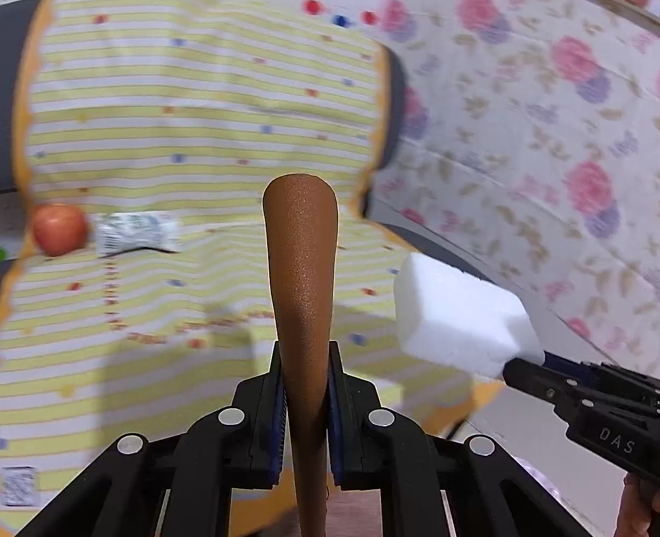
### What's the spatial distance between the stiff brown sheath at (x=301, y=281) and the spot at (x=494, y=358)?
149mm

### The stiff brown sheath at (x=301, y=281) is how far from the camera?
80mm

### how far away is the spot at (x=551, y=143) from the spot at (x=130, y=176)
751mm

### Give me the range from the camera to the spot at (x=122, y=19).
261mm

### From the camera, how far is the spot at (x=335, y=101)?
487mm

